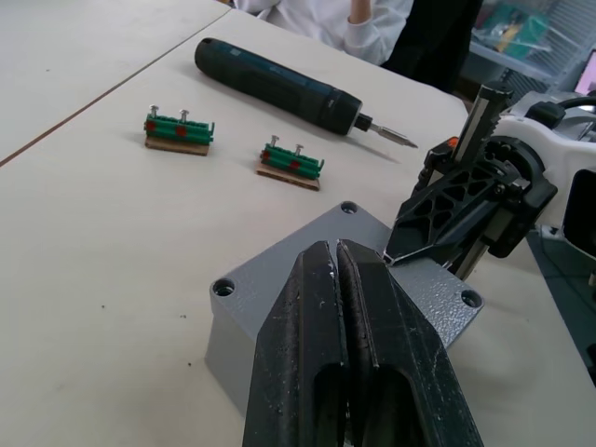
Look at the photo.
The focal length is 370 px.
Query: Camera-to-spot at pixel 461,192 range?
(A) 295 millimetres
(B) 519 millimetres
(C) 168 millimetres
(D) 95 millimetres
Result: (C)
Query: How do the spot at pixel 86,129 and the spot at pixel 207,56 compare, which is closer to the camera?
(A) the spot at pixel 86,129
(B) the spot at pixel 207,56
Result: (A)
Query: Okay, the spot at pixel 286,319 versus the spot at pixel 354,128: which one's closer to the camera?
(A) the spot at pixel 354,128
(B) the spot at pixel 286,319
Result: (B)
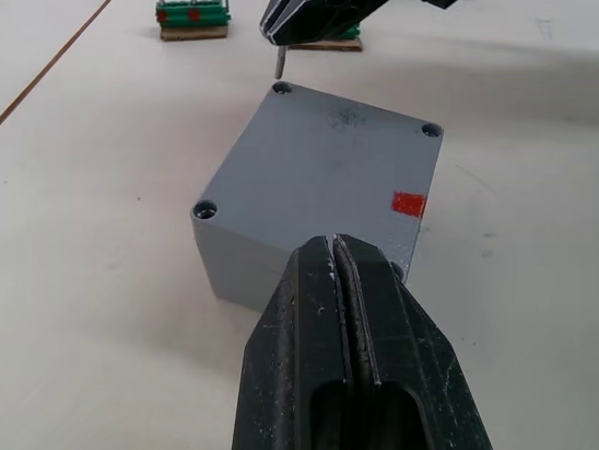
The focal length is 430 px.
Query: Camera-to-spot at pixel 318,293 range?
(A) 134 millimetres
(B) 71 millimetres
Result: (B)
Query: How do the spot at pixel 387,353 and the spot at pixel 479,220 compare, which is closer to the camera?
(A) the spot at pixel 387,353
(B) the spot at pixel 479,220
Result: (A)
